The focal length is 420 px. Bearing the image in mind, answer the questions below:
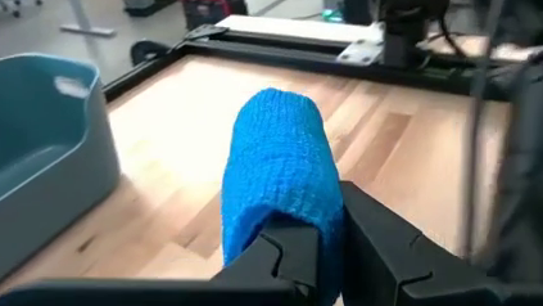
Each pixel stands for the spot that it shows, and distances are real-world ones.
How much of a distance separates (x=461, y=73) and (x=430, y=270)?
48.8 cm

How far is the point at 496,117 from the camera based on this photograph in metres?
0.45

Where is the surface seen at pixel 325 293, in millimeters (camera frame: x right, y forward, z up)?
(10, 81, -27)

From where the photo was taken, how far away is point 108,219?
1.346 feet

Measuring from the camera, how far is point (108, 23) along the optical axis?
146.03 inches

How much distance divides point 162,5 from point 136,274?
3.89 meters

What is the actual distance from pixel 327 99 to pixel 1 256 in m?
0.38

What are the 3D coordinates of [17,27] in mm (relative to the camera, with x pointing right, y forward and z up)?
(-2476, 4034, 1222)

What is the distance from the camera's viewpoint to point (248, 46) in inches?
26.24

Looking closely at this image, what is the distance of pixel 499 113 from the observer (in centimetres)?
45.2

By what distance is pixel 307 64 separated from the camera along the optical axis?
1.955 feet

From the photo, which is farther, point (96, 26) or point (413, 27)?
point (96, 26)

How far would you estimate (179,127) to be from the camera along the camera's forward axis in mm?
526

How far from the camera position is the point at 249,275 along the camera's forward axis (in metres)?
0.06

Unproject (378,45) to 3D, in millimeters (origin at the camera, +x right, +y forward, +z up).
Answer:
(150, 573, 151)

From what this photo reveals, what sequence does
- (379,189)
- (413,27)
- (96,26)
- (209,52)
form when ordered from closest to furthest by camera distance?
(379,189), (413,27), (209,52), (96,26)

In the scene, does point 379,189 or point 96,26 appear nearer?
point 379,189

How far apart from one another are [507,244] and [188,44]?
0.61 meters

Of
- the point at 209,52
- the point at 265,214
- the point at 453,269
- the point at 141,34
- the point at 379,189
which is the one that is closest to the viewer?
the point at 453,269

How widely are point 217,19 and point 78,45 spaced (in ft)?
4.43

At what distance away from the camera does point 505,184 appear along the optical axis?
0.732 feet

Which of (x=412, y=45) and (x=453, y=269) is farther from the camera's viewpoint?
(x=412, y=45)

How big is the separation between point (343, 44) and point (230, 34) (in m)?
0.21
